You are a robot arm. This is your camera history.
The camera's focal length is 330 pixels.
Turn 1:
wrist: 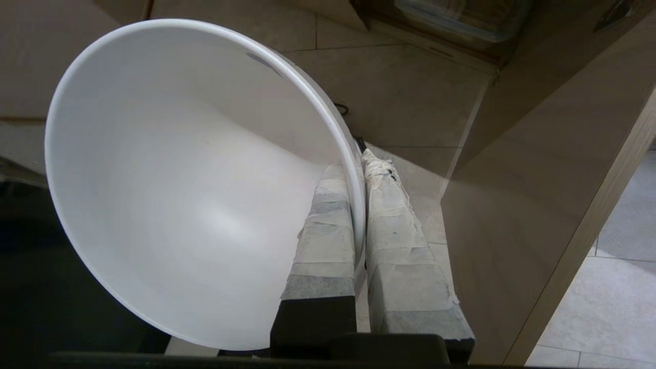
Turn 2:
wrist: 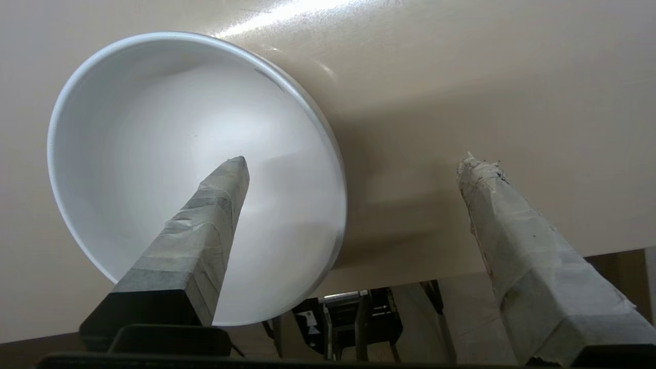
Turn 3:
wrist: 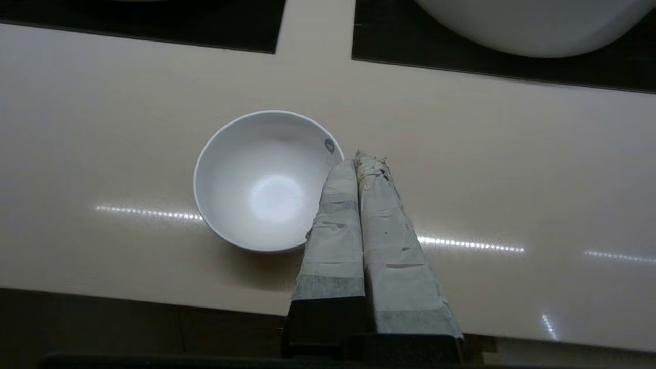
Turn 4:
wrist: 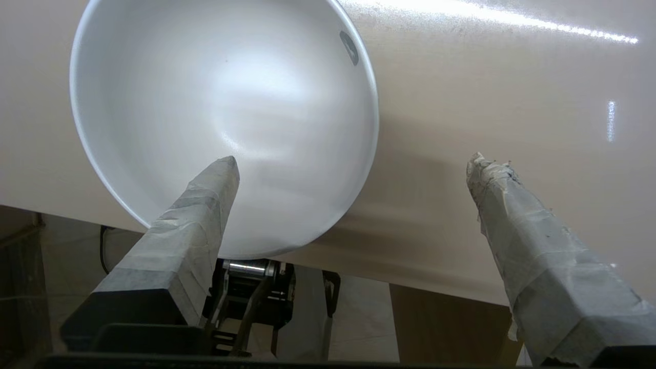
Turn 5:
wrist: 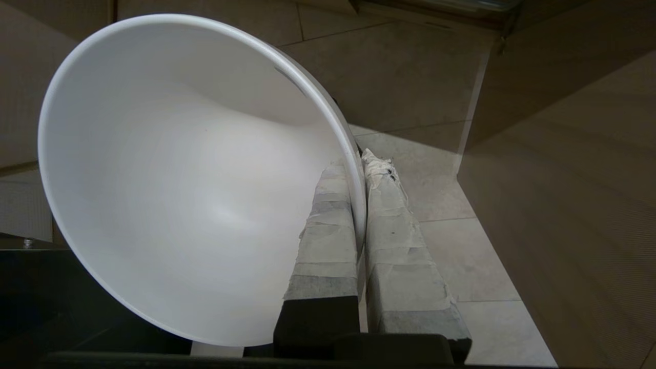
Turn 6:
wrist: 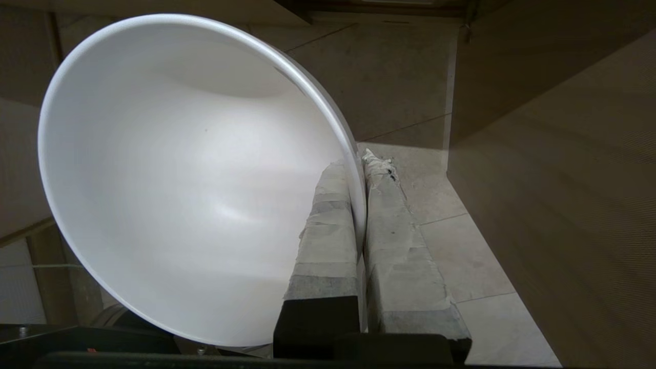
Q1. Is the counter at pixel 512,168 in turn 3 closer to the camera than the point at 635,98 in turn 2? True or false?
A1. False

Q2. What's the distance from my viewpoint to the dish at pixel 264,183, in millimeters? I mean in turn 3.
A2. 289

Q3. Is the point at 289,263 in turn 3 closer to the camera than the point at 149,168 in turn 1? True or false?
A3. False

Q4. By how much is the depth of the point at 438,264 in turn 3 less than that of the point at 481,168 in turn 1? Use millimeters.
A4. 400

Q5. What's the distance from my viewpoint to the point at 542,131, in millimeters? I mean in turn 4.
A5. 166

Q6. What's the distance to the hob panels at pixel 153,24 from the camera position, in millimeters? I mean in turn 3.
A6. 366

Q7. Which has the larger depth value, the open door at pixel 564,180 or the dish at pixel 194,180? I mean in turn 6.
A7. open door

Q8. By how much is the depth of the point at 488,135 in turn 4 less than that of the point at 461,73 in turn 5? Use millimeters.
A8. 876

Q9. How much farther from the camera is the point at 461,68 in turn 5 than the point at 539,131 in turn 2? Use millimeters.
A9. 886

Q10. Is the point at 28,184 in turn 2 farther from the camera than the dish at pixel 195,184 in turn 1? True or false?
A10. True

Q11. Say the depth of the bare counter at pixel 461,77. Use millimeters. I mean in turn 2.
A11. 149

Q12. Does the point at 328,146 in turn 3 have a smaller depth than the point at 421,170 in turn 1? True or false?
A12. True

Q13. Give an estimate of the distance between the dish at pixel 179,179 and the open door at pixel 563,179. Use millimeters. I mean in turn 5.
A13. 477

